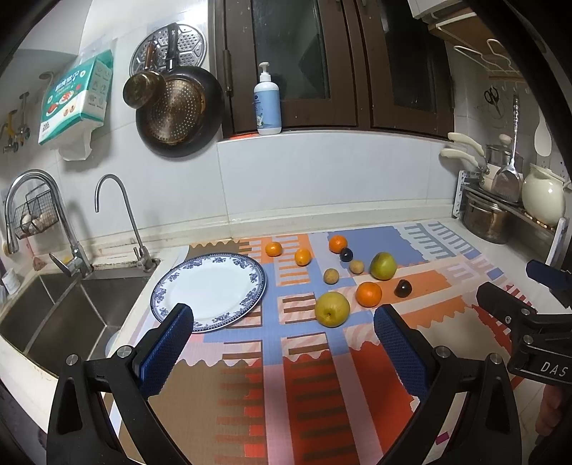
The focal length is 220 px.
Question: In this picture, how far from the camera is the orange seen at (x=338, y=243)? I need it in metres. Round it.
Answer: 0.44

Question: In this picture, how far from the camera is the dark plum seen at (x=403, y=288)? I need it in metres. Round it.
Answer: 0.31

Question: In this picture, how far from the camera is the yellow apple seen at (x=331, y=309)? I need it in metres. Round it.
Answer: 0.27

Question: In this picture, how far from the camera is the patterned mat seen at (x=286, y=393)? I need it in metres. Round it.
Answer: 0.20

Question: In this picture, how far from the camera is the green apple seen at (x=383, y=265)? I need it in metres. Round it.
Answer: 0.34

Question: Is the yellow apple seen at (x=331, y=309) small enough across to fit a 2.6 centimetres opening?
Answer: No.

